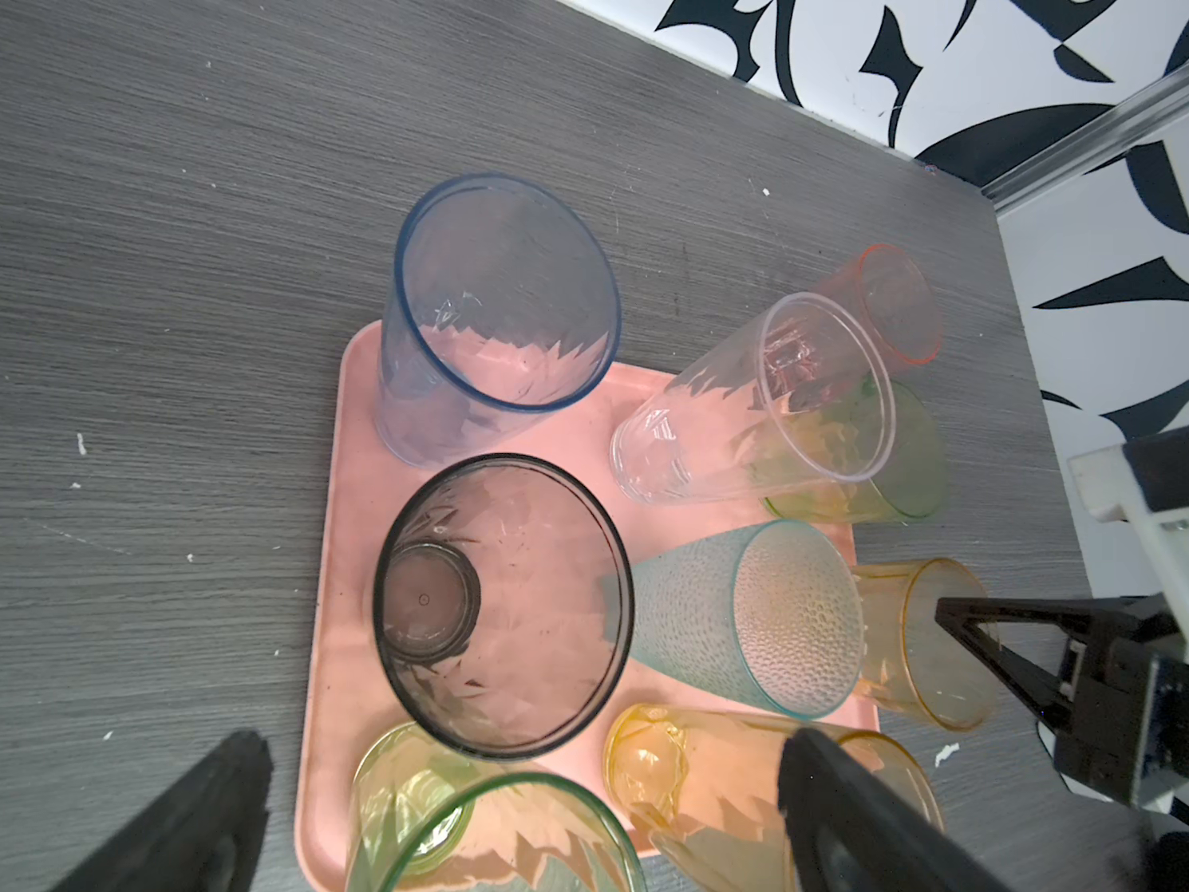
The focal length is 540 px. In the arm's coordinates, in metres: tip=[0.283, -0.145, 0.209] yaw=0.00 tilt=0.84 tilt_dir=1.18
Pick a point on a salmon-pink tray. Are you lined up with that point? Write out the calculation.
Salmon-pink tray: pixel (354, 709)
Where the gripper would land if it went straight down: (433, 720)
Error right in the image ≈ -0.004 m
Error up in the image ≈ -0.012 m (measured in the arm's xy plane; from this camera angle, the point appears above the landing spot)
Image right, in the arm's axes = (cos(yaw), sin(yaw)) = (cos(0.00), sin(0.00)) = (1.000, 0.000)
Image up, in the arm's axes = (-sin(yaw), cos(yaw)) = (0.000, 1.000)
Move = error right * image right + error up * image up = -0.004 * (1.000, 0.000) + (-0.012) * (0.000, 1.000) = (-0.004, -0.012) m
New position = tip + move = (0.283, -0.145) + (-0.004, -0.012) = (0.279, -0.157) m
Length of the move = sqrt((-0.004)^2 + (-0.012)^2) = 0.013 m
Lined up (within 0.02 m)? 0.013 < 0.02, so yes
